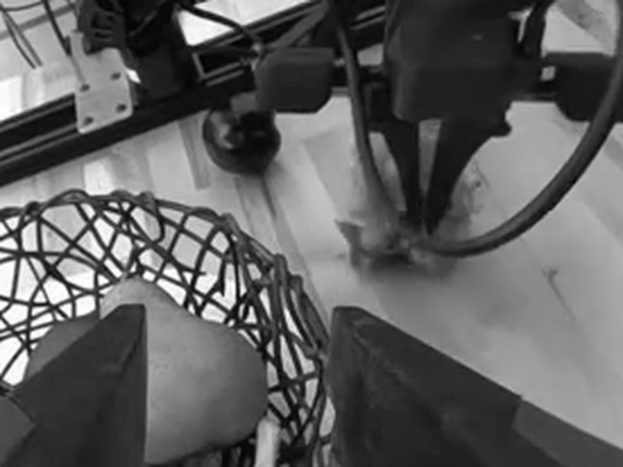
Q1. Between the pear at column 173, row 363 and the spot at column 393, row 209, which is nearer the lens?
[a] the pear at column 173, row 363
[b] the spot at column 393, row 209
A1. a

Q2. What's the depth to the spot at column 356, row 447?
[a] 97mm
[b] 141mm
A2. a

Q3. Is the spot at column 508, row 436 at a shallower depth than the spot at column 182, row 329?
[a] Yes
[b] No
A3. a

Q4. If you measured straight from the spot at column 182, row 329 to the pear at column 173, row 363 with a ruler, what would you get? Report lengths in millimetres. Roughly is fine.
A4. 19mm.

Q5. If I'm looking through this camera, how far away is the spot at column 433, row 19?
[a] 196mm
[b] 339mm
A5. b

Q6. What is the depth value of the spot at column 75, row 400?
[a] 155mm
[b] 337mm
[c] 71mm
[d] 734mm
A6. c

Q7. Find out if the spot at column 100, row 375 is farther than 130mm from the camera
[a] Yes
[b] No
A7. b

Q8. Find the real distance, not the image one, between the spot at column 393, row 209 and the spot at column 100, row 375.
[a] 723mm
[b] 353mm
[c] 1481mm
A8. b

